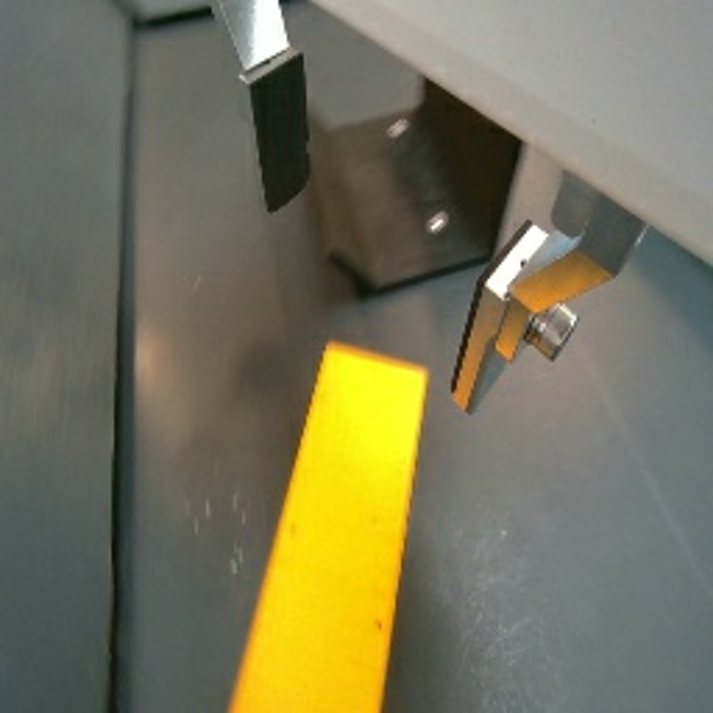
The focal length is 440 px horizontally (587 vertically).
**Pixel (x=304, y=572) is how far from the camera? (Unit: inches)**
Its depth is about 6.4 inches.

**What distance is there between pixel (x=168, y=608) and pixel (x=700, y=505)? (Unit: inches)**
I'd say 9.7 inches.

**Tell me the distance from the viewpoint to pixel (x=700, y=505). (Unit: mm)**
Looks like 202 millimetres.

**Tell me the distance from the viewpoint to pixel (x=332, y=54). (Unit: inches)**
About 14.8 inches from the camera.

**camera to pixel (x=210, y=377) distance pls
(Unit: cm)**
Approximately 24.0 centimetres.

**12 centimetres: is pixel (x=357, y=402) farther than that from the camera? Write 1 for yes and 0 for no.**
1

